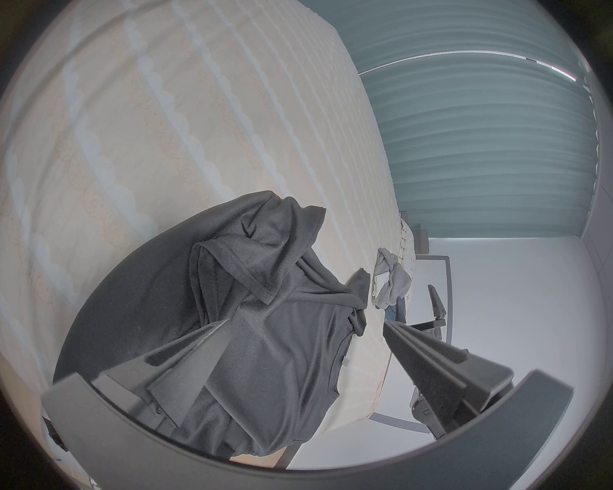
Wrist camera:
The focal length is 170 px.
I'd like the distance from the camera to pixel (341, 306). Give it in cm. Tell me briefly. Depth: 33.9 cm.
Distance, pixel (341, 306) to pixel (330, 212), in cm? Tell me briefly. Straight line: 19.8 cm.
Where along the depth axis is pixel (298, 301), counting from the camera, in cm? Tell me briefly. The camera is 23.1 cm from pixel (298, 301).
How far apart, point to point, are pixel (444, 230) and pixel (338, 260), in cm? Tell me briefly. roughly 180.4 cm
